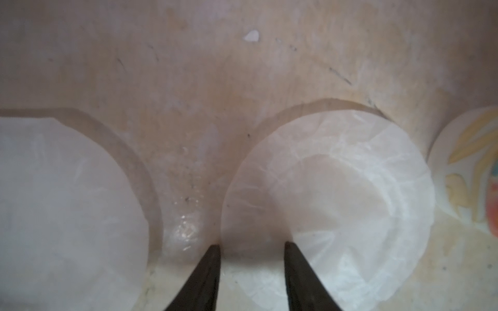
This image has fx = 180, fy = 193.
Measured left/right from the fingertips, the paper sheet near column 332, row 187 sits 44 millimeters right.
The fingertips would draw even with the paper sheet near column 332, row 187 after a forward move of 15 millimeters.
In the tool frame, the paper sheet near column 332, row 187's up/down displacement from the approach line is 29 millimeters up.
